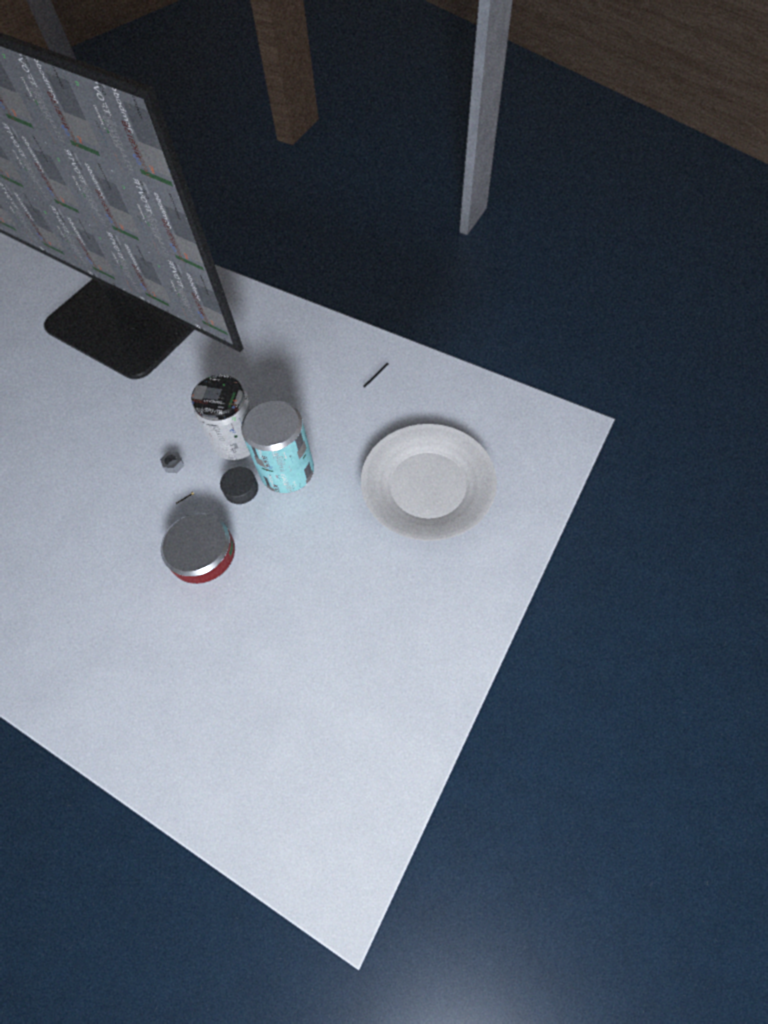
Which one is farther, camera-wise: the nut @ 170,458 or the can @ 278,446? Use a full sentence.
In this photo, of the nut @ 170,458 and the can @ 278,446, the more distant one is the nut.

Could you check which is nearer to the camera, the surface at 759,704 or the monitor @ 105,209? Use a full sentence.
In the comparison between the surface at 759,704 and the monitor @ 105,209, the closer to the camera is the monitor @ 105,209.

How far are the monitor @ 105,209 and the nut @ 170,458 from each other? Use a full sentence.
The Euclidean distance from the monitor @ 105,209 to the nut @ 170,458 measures 31.0 cm.

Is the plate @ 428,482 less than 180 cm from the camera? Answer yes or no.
Yes.

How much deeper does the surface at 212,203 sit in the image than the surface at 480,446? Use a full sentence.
Behind the surface at 480,446, at a greater camera distance, sits the surface at 212,203, by 176.4 cm.

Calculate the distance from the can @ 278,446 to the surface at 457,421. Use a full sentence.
The straight-line distance between the can @ 278,446 and the surface at 457,421 is 27.1 cm.

